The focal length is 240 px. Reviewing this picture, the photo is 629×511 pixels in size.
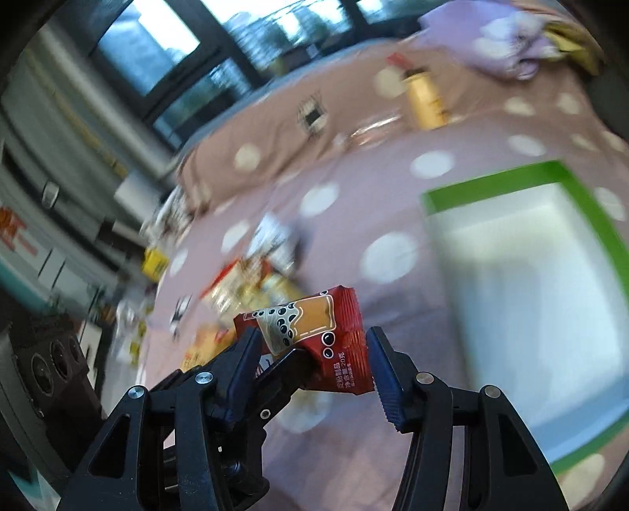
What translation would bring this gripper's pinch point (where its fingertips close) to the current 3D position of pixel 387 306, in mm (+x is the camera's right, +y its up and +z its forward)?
(78, -3, 120)

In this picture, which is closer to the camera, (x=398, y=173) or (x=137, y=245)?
(x=398, y=173)

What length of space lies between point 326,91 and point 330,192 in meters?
0.264

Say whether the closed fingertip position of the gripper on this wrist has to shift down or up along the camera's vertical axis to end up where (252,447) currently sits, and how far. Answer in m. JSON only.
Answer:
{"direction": "down", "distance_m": 0.029}

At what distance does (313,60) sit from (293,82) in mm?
724

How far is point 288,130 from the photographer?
50.8cm

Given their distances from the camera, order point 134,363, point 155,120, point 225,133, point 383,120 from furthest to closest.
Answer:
1. point 155,120
2. point 134,363
3. point 225,133
4. point 383,120

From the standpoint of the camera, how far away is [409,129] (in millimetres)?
421

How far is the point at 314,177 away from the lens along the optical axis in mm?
465

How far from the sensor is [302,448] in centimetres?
19.7

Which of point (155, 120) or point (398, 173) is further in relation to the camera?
point (155, 120)

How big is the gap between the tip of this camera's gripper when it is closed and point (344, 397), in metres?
0.126

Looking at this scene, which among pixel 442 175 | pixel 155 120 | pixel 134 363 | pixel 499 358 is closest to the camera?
pixel 499 358

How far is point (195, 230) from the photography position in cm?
62.0

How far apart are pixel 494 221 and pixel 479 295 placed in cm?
10.0

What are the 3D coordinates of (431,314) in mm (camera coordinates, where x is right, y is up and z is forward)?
(118, -45, 218)

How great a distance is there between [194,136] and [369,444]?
88.9cm

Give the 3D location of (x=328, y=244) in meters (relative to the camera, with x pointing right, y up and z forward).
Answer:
(0.022, 0.034, 0.343)

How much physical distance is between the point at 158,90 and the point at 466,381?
1533 mm

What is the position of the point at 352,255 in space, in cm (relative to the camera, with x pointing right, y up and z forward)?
(5.0, 1.8, 31.2)

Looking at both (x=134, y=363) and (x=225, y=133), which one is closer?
(x=225, y=133)

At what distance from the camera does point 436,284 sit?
9.16 inches

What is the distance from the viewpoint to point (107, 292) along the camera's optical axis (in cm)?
172.5

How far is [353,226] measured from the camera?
1.115 feet

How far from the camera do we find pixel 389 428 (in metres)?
0.175

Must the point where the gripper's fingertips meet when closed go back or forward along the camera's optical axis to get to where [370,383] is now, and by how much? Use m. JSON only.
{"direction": "back", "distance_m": 0.020}

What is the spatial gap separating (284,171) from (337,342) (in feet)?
1.791
